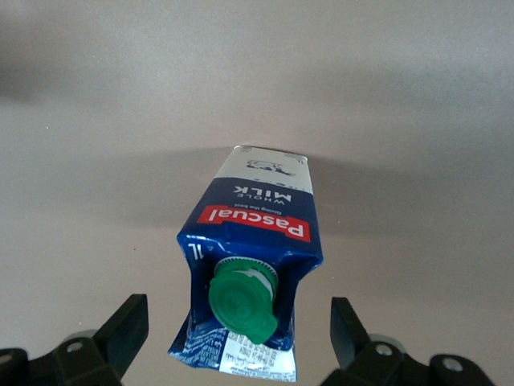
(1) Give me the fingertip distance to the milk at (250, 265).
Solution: 37 millimetres, roughly.
